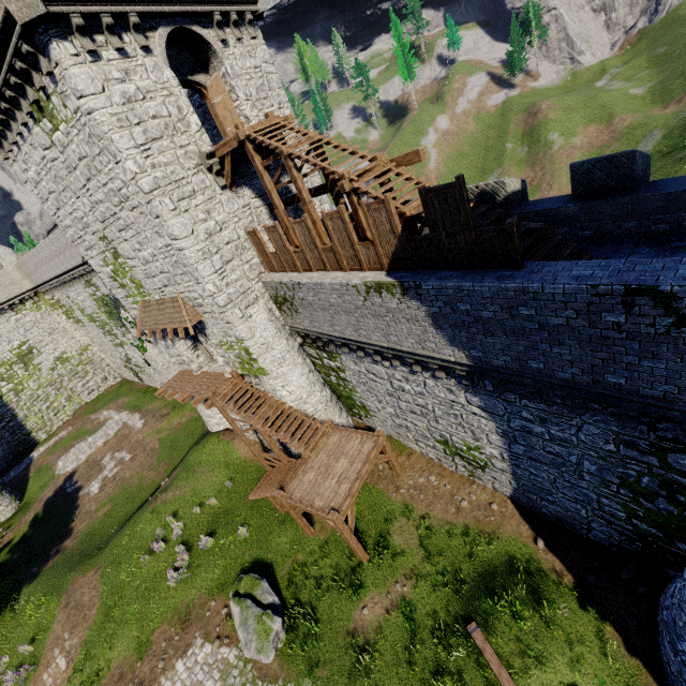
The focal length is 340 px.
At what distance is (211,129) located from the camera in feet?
63.0

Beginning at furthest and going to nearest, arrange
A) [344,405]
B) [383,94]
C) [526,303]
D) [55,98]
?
[383,94], [344,405], [55,98], [526,303]

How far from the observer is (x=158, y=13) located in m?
12.4

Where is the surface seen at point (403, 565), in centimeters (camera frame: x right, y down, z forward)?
(237, 870, 1341)

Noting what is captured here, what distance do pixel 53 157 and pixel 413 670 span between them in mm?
23257

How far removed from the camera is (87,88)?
11.0 meters

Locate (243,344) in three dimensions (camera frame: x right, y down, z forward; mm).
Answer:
(-4625, 75, 16000)

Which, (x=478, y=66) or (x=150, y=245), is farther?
(x=478, y=66)

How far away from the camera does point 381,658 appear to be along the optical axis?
11461mm

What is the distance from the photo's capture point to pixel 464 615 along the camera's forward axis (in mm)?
11383

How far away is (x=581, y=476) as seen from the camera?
9992 millimetres

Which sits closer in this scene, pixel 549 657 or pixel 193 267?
pixel 549 657

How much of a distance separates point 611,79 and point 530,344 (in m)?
75.6

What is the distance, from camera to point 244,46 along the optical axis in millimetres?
15695

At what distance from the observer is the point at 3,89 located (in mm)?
12336

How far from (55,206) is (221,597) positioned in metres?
20.1

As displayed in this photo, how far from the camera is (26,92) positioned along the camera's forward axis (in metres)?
12.2

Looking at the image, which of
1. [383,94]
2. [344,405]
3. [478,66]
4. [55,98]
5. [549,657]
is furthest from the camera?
[383,94]

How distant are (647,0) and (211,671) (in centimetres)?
10104

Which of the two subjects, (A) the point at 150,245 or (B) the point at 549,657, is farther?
(A) the point at 150,245

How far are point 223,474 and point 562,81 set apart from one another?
82.4m

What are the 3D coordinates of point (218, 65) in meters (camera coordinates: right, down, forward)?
(-5.45, -12.10, 14.98)

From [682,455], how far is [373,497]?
1148 centimetres
